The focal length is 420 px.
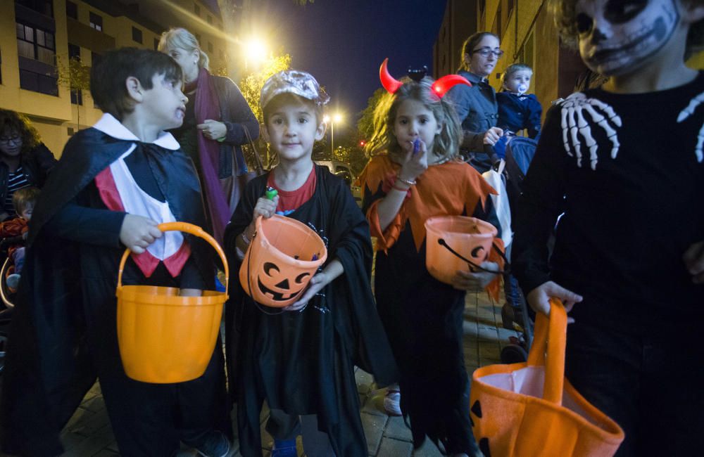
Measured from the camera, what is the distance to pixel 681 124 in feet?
3.60

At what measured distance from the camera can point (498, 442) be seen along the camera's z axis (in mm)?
1147

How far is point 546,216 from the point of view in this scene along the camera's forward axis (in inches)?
55.9

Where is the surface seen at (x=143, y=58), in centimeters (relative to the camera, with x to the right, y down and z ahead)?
(-99, -82, 201)

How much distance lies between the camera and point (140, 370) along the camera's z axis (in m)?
1.54

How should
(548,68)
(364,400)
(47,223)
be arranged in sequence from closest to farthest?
(47,223) < (364,400) < (548,68)

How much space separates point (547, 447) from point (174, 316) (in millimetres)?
1206

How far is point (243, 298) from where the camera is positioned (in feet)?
6.57

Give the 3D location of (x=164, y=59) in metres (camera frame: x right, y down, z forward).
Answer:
(-0.93, -0.84, 2.08)

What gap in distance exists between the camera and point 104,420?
2.54m

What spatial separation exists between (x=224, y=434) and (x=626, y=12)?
2.46 meters

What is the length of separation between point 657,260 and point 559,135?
1.53 feet

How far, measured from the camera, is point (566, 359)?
4.28ft

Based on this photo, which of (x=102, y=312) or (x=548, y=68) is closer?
(x=102, y=312)

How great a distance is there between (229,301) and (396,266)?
0.85 meters

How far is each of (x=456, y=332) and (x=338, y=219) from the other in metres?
0.81

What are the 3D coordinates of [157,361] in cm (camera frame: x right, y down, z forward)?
(-70, 48, 151)

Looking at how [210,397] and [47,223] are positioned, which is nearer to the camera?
[47,223]

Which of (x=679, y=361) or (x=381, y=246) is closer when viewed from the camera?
(x=679, y=361)

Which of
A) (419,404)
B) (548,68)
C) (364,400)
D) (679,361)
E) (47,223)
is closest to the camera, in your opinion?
(679,361)

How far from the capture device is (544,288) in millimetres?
1304

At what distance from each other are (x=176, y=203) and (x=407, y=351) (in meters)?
1.35

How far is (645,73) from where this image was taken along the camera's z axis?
1173mm
